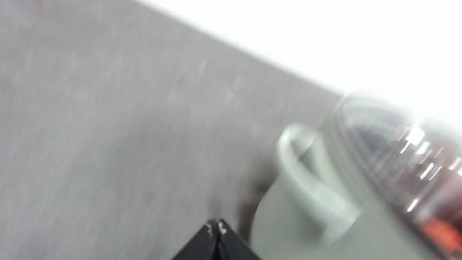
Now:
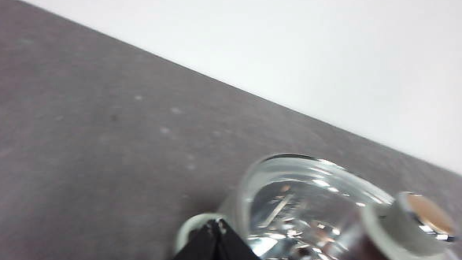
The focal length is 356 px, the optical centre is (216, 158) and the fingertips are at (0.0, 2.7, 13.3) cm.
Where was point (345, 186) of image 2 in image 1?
[440, 138]
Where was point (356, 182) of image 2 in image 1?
[451, 132]
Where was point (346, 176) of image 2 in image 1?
[442, 125]
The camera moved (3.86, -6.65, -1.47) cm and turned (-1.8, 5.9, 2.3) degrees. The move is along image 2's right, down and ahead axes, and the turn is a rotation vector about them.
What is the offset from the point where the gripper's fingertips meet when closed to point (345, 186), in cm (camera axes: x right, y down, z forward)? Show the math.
In image 1: (440, 138)
Lens distortion: small
Corrected for the turn = (440, 138) rotated by (1.8, -5.9, -2.3) degrees = (391, 120)
Parallax in y = 120 − 186 = -66 px
Pixels from centre = 120 − 158 = -38 px
Depth = (focal length × move down − pixels from centre × move ahead) ÷ parallax = (356 × (-6.65) − (-38) × (-1.47)) ÷ (-66) = (-2367.4 − 55.86) ÷ (-66) = -2423.26 ÷ (-66) = 36.7 cm
Right of the camera ≈ 13.2 cm
Down from the camera ≈ 2.8 cm
Offset = (right, down, depth) − fingertips = (13.2, 2.8, 36.7) − (0.0, 2.7, 13.3) = (13.2, 0.1, 23.4) cm
Between the fingers? no
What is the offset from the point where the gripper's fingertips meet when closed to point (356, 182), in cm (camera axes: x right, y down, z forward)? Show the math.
In image 1: (451, 132)
Lens distortion: small
Corrected for the turn = (451, 132) rotated by (1.8, -5.9, -2.3) degrees = (401, 114)
Parallax in y = 114 − 182 = -68 px
Pixels from centre = 114 − 158 = -44 px
Depth = (focal length × move down − pixels from centre × move ahead) ÷ parallax = (356 × (-6.65) − (-44) × (-1.47)) ÷ (-68) = (-2367.4 − 64.68) ÷ (-68) = -2432.08 ÷ (-68) = 35.8 cm
Right of the camera ≈ 13.9 cm
Down from the camera ≈ 2.3 cm
Offset = (right, down, depth) − fingertips = (13.9, 2.3, 35.8) − (0.0, 2.7, 13.3) = (13.9, -0.4, 22.5) cm
Between the fingers? no
